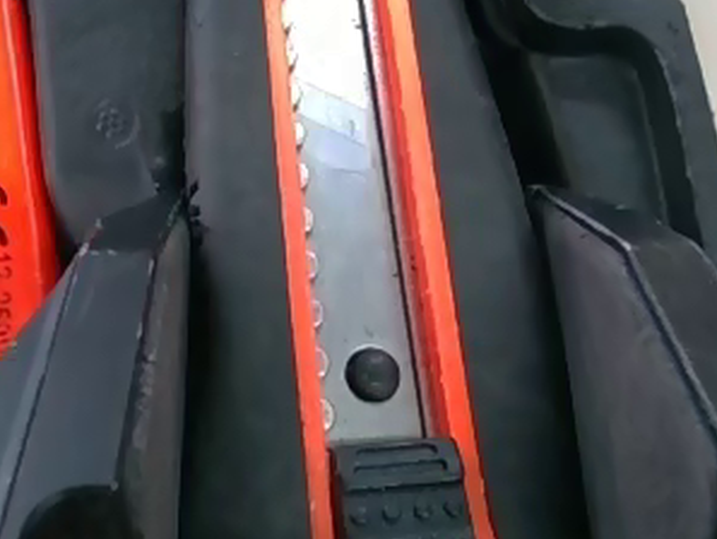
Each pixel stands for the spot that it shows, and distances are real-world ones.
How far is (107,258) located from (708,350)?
46mm

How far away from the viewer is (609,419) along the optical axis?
0.255 ft

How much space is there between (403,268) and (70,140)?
0.042 metres

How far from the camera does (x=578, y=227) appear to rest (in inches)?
3.35

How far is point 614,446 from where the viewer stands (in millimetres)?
77

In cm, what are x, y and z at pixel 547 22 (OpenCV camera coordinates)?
(2.1, -2.7, 10.5)

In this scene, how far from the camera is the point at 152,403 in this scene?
0.066m

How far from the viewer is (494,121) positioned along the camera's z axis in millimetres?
95

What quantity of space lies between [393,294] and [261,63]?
0.087 feet

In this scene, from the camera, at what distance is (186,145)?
0.092 m

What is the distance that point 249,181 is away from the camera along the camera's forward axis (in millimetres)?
89

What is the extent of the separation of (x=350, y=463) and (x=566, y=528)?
1.8 cm

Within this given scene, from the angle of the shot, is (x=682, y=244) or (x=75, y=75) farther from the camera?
(x=75, y=75)

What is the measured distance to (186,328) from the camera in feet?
0.275

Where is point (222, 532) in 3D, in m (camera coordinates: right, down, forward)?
(-0.011, 0.021, 0.077)

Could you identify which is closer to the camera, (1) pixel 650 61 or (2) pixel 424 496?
(2) pixel 424 496

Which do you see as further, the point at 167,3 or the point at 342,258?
the point at 167,3

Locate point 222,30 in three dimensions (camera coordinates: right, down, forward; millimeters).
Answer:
(-14, -24, 94)

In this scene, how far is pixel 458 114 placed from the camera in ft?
0.304

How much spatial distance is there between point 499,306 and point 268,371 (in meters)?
0.022

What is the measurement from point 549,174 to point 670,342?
0.041 m
